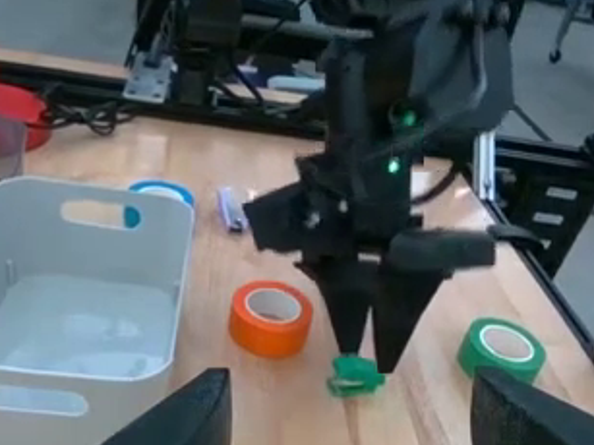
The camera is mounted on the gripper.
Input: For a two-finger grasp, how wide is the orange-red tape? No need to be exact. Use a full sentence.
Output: The span of the orange-red tape from edge to edge is 2in.
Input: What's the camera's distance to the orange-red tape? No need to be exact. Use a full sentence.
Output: The camera is separated from the orange-red tape by 19in.
